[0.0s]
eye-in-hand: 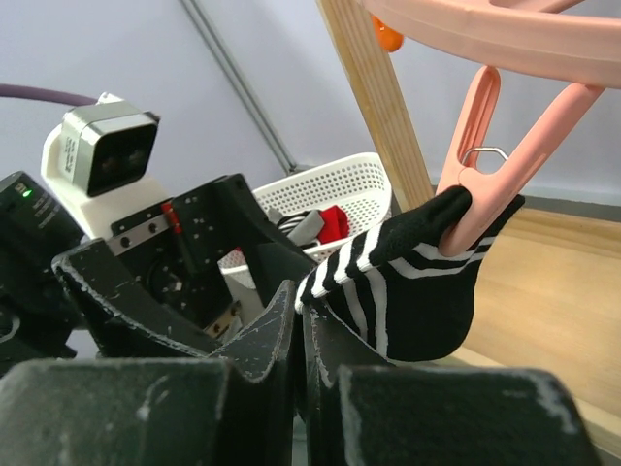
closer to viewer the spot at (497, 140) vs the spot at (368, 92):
spot at (368, 92)
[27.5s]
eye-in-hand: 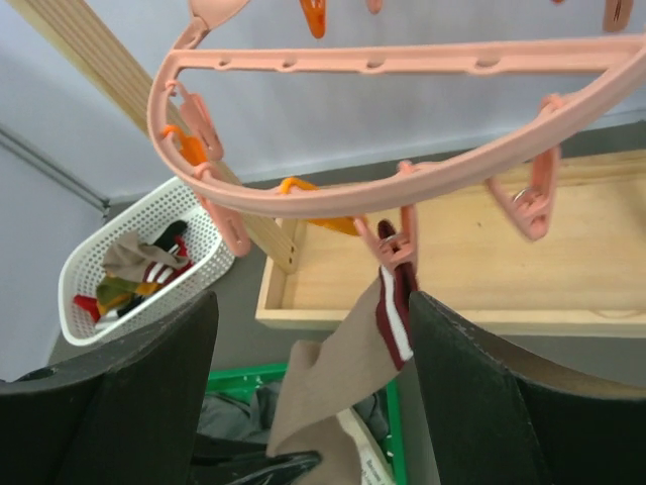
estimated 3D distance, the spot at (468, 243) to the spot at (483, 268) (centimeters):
4.6
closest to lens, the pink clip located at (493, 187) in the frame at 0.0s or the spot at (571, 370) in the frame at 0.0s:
pink clip located at (493, 187) in the frame at 0.0s
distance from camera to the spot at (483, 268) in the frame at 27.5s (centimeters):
56.1
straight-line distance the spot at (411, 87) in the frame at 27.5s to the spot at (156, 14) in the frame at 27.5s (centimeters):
38.5
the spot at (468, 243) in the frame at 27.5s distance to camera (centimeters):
58.7
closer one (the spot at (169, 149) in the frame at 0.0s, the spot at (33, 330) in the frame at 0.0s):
spot at (33, 330) in the frame at 0.0s
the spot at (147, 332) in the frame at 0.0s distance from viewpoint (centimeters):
16.4
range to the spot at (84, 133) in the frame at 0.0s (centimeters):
17.9
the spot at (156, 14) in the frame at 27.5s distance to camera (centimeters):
55.1
